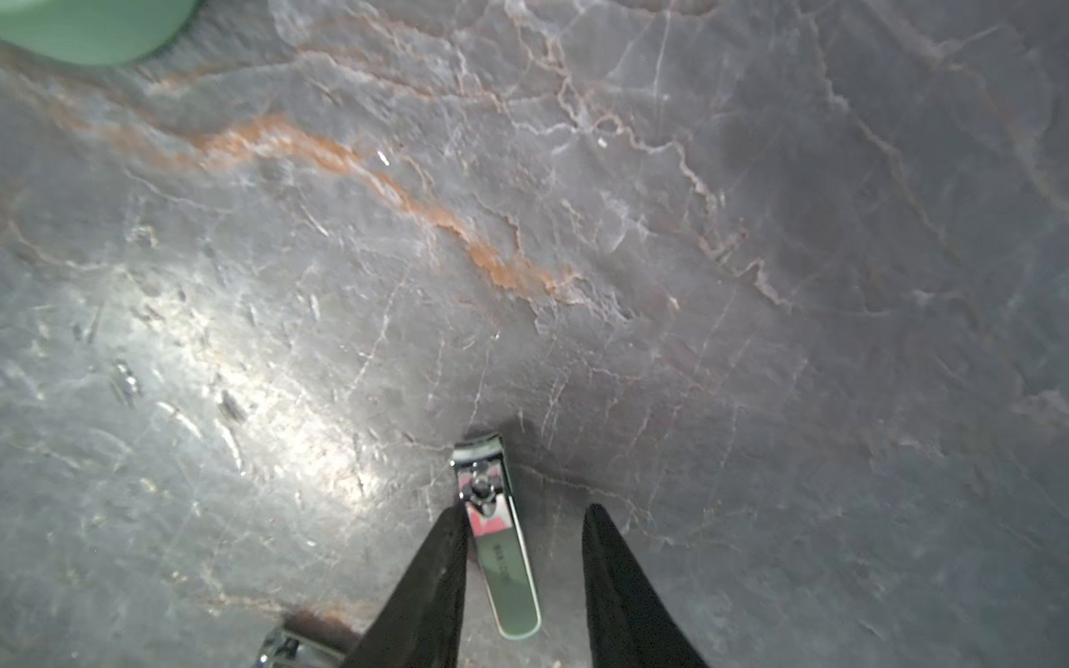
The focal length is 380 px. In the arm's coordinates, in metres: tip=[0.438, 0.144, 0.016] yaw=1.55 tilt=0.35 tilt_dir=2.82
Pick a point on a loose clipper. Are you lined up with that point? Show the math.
Loose clipper: pixel (505, 566)
Going straight down, the gripper lands at: (526, 524)
Error right in the picture ≈ -0.006 m
Error up in the picture ≈ -0.011 m
Picture right, in the arm's axes = (cos(yaw), sin(yaw)) = (cos(1.55), sin(1.55)) = (0.021, 1.000)
Picture up, in the arm's axes = (-sin(yaw), cos(yaw)) = (-1.000, 0.021)
Move = error right × picture right + error up × picture up = -0.006 × (0.021, 1.000) + (-0.011) × (-1.000, 0.021) = (0.011, -0.006) m
Goal = tip + move = (0.438, 0.144) + (0.011, -0.006) = (0.449, 0.138) m
Distance to move = √(0.011² + (-0.006)²) = 0.013 m
Lined up (within 0.02 m)? 0.013 < 0.02, so yes
